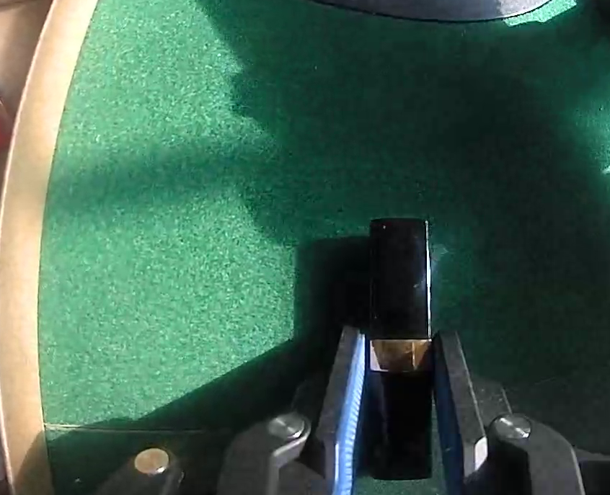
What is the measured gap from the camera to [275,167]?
142 mm

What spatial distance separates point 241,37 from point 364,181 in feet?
0.24

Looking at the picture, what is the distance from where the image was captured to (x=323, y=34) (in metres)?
0.15

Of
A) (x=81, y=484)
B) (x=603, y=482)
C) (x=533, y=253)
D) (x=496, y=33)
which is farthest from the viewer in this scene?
(x=496, y=33)

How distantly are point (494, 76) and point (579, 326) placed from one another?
0.345ft

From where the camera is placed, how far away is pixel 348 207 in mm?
141

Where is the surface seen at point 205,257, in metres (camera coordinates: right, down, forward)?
(-0.031, 0.003, 0.134)

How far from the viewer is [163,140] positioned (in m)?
0.14

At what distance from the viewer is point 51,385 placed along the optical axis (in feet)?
0.40

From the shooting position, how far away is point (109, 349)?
4.96 inches

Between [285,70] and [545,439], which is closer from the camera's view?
[545,439]

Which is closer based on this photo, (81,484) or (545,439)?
(545,439)

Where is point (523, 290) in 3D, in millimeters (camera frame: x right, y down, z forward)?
(74, 16, 138)

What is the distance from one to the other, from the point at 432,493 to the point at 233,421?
2.60 inches

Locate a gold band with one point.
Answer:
(401, 356)

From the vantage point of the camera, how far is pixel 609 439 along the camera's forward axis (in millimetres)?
127

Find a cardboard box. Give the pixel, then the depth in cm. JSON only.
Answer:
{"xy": [43, 103], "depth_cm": 11.8}

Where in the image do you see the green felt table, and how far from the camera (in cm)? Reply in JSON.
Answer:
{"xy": [231, 146], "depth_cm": 14.2}

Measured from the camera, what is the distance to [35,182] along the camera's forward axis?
0.12 m

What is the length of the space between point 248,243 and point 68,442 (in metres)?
0.09
